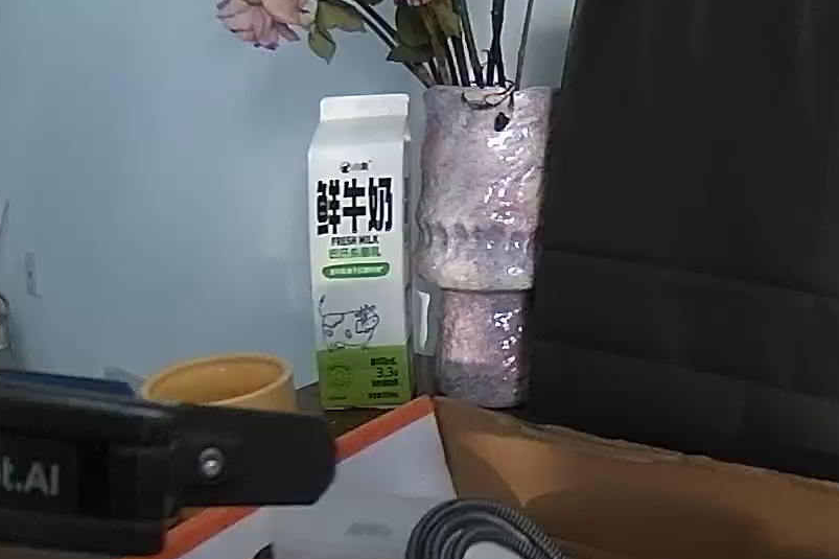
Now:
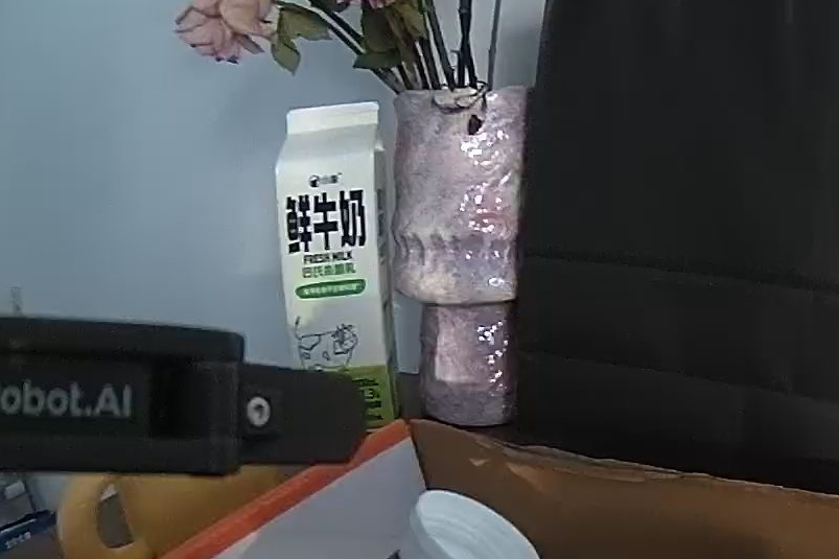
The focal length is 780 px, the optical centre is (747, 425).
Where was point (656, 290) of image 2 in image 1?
[667, 287]
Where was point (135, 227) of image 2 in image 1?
[155, 200]
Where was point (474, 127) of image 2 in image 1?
[501, 124]
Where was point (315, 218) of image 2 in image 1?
[344, 202]
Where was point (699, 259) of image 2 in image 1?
[708, 260]
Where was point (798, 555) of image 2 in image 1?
[789, 535]
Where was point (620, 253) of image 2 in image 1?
[634, 250]
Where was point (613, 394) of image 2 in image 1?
[622, 382]
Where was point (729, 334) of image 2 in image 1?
[734, 331]
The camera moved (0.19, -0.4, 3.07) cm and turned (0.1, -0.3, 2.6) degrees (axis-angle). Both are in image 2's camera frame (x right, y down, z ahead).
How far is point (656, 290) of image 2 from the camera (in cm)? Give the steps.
Match in image 1: (667, 287)
Lens distortion: small
With the camera's turn undone = (667, 287) rotated by (-0.1, 0.3, -2.6) degrees = (665, 292)
Disparity in x = 665 − 656 = 9 px, too small to triangulate
Depth ≈ 46.4 cm
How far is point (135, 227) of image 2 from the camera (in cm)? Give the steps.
Match in image 1: (155, 200)
Lens distortion: too large to triangulate
Depth ≈ 78.5 cm
